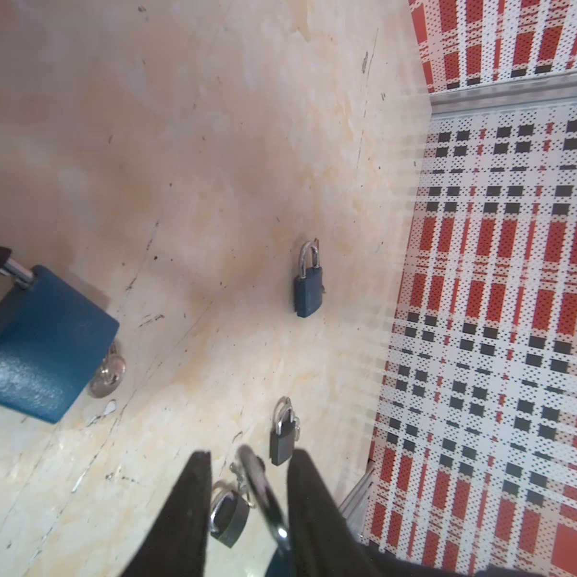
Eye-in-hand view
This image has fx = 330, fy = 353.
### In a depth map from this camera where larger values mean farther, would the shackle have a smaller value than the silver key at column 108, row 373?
yes

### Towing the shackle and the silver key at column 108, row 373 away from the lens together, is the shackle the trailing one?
yes

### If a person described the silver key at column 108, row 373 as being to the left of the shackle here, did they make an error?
no

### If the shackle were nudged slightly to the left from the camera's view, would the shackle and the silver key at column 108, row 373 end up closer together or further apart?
closer together

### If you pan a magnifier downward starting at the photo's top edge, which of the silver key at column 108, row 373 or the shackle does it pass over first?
the silver key

